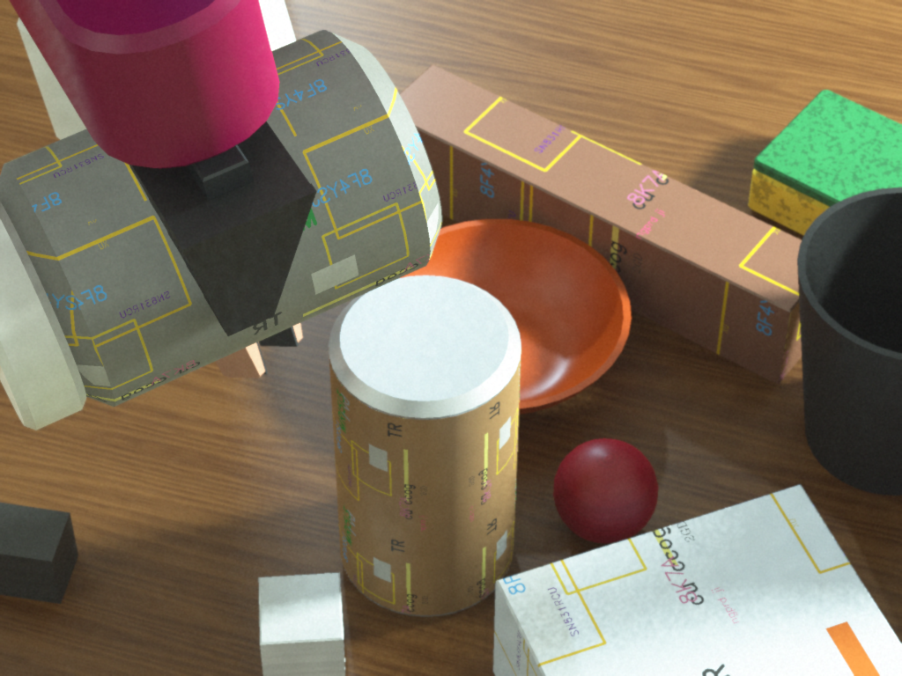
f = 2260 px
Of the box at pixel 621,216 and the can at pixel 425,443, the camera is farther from the box.
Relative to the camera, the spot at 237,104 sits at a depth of 43 centimeters.
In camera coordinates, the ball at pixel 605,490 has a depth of 84 centimeters.
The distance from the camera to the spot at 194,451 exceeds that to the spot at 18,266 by 41 centimeters.
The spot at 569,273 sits 94 centimeters from the camera.
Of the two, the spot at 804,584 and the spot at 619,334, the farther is the spot at 619,334.
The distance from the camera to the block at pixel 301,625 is 81 centimeters.
